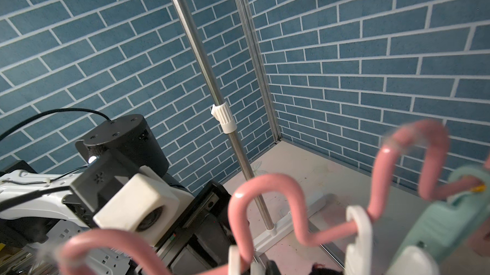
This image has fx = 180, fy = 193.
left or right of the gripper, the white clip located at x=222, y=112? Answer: left
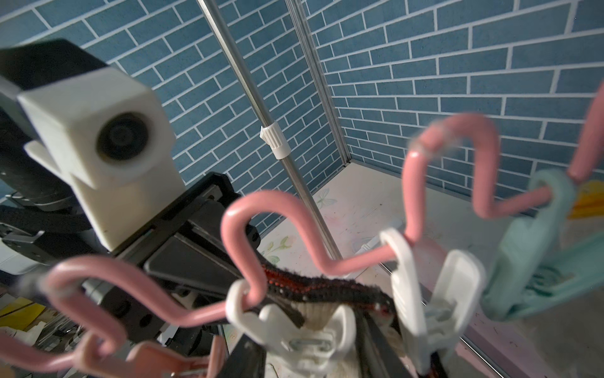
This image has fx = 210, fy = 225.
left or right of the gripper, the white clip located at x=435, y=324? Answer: right
